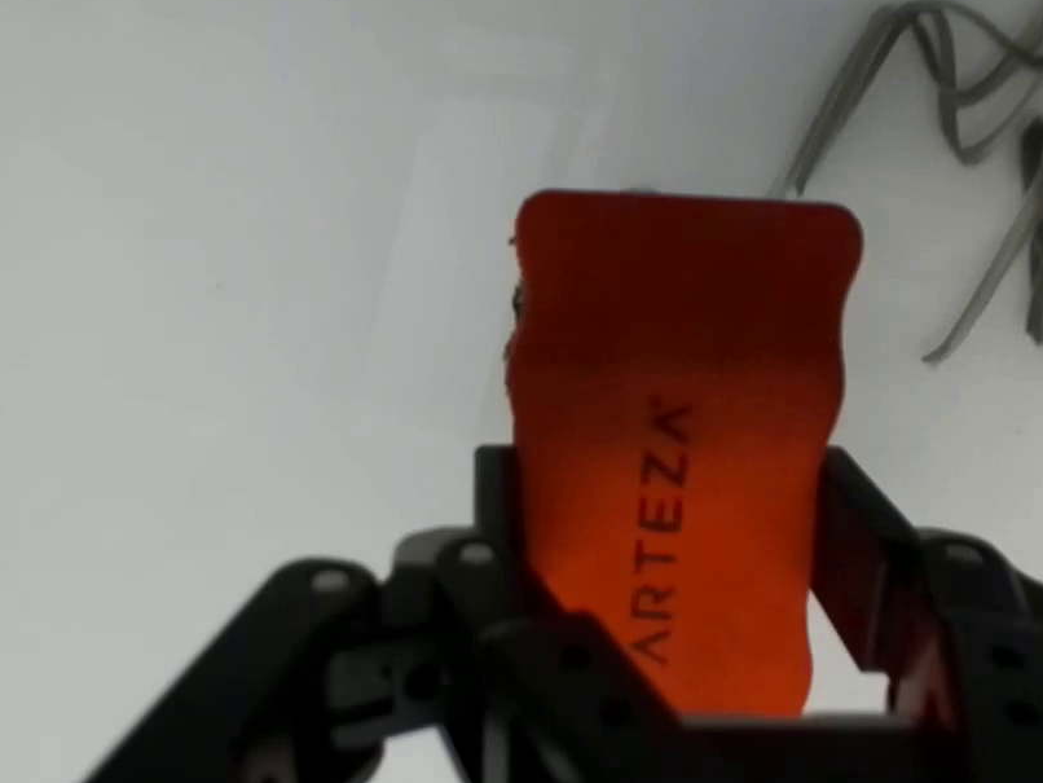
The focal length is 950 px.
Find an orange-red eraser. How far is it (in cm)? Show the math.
Pixel: (682, 316)
Edge pixels: (514, 443), (820, 464)
Size in the image = √((820 − 514)² + (464 − 443)²) = 307 px
True size ≈ 4.9 cm
Distance = focal length × true size / size in the image = 950 × 4.9 / 307 = 15.2 cm
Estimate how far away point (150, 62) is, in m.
0.263
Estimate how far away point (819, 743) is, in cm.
9.3
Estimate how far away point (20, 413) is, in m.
0.287
